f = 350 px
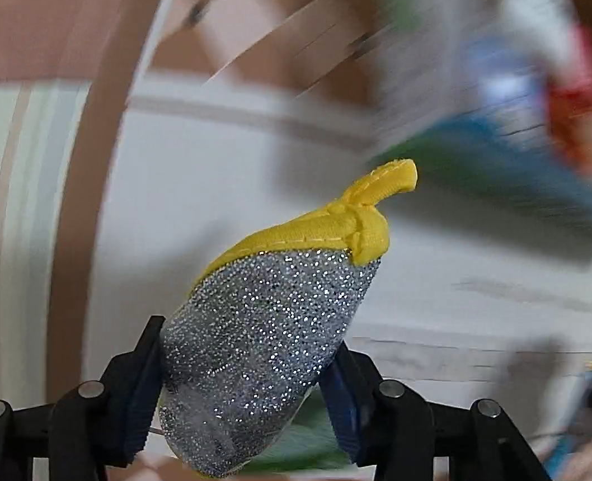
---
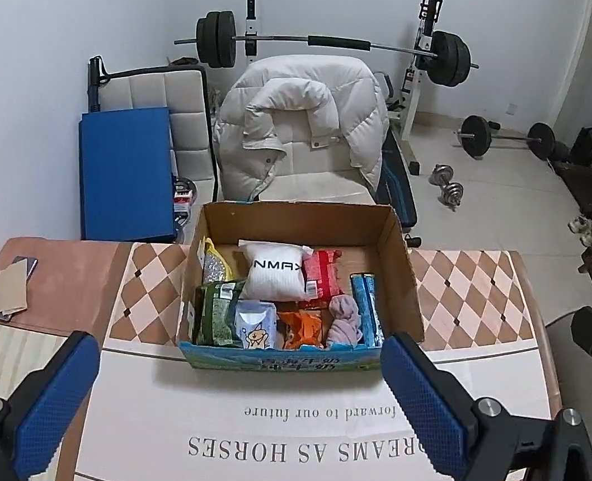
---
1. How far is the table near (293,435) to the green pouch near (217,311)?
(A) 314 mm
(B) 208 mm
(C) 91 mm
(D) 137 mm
B
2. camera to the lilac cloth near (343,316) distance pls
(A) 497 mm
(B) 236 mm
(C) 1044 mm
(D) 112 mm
A
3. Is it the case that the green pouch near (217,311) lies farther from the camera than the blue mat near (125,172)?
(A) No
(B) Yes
A
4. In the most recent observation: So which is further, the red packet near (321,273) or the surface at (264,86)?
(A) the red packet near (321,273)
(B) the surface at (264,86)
B
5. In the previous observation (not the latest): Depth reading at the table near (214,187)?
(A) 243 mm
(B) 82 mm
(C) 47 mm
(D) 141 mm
A
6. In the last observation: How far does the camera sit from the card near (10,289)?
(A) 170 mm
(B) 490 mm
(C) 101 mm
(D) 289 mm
B
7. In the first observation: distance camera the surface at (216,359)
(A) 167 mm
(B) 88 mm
B
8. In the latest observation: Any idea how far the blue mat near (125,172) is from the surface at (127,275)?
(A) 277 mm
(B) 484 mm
B
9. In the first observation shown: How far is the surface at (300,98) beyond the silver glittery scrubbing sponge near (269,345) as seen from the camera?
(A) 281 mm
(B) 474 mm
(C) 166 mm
C
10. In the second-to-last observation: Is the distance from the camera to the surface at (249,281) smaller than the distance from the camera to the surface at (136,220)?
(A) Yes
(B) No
A
